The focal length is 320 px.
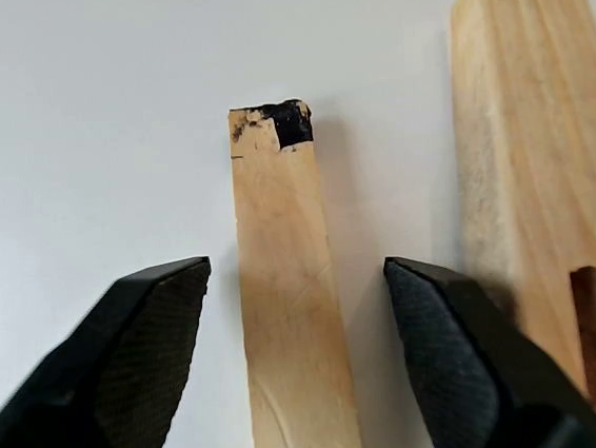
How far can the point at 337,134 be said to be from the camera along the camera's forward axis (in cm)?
11.7

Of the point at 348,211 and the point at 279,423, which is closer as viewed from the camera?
the point at 279,423

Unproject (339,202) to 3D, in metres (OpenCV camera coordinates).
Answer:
(0.014, -0.007, 0.110)

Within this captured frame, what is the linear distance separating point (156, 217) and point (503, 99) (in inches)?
4.37

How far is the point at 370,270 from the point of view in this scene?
10.2 centimetres

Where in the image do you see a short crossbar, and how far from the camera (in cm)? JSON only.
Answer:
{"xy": [283, 286], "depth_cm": 8.6}

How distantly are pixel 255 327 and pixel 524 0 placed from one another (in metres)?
0.119

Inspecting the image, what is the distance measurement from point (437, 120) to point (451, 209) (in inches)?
1.30

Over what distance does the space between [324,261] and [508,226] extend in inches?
1.77

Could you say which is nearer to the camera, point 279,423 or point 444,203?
point 279,423

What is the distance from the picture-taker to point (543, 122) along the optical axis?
0.085 metres

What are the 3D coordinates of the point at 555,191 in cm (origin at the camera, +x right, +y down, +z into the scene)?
(6.2, -0.8, 7.9)

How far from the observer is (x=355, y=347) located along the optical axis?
0.095 metres

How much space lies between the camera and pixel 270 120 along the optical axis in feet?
0.334

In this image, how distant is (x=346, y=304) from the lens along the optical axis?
0.099 meters

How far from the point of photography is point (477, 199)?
87 mm

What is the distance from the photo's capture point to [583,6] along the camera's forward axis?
9.4cm
